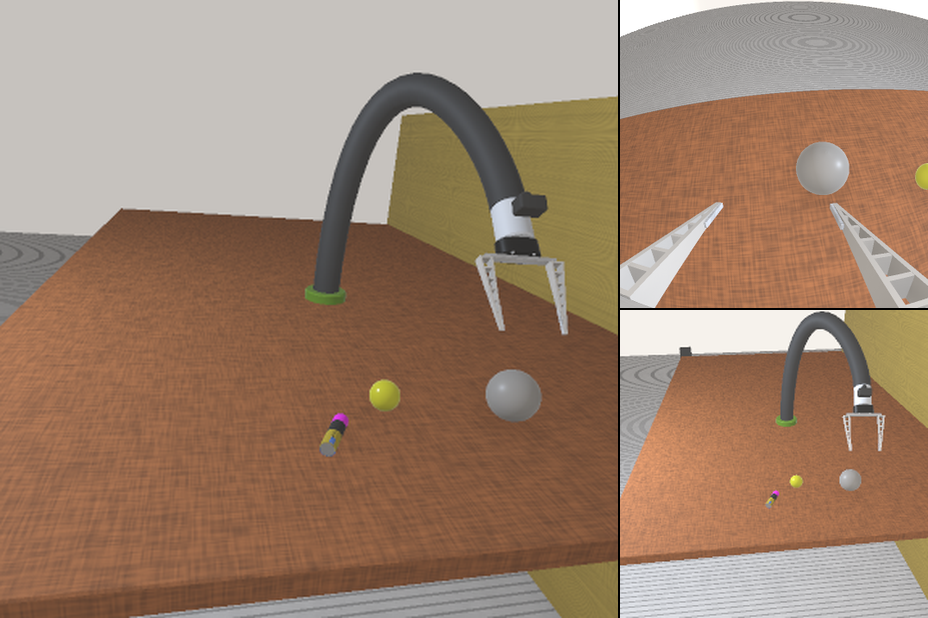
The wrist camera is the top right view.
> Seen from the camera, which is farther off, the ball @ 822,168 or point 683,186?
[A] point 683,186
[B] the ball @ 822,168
A
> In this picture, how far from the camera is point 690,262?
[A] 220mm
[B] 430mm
A
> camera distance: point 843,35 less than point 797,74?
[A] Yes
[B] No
B
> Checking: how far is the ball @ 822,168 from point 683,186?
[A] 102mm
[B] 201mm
B
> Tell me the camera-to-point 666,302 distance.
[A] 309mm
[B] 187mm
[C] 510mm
B
